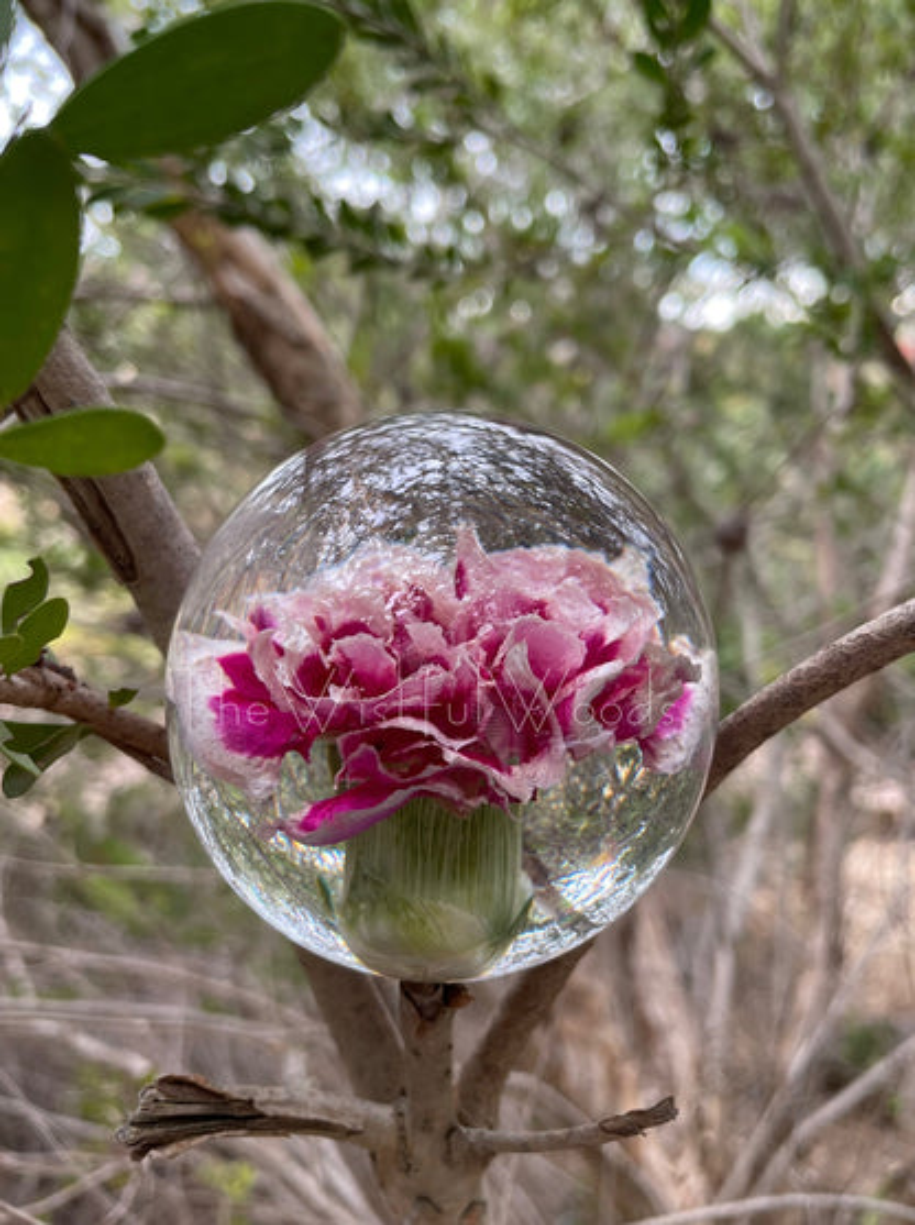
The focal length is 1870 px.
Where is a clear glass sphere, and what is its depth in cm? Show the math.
Location: (392, 669)
Edge pixels: (405, 977), (476, 418)
Apparent span = √((476 - 405)² + (977 - 418)²) = 563 px
Actual span ≈ 8.1 cm
Depth = focal length · actual span / apparent span = 1870 · 8.1 / 563 = 26.9 cm
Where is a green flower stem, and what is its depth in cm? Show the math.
Location: (434, 891)
Edge pixels: (346, 940), (520, 845)
Apparent span = √((520 - 346)² + (940 - 845)²) = 198 px
Actual span ≈ 2.8 cm
Depth = focal length · actual span / apparent span = 1870 · 2.8 / 198 = 26.4 cm
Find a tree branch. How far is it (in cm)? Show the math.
Location: (245, 1116)
Edge pixels: (130, 1116), (392, 1118)
Apparent span = √((392 - 130)² + (1118 - 1116)²) = 262 px
Actual span ≈ 3.9 cm
Depth = focal length · actual span / apparent span = 1870 · 3.9 / 262 = 27.8 cm
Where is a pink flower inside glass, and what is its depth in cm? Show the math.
Location: (443, 682)
Edge pixels: (192, 713), (693, 656)
Apparent span = √((693 - 192)² + (713 - 656)²) = 504 px
Actual span ≈ 7.1 cm
Depth = focal length · actual span / apparent span = 1870 · 7.1 / 504 = 26.3 cm
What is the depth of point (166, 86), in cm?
18.3
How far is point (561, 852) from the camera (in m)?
0.277
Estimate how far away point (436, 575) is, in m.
0.266
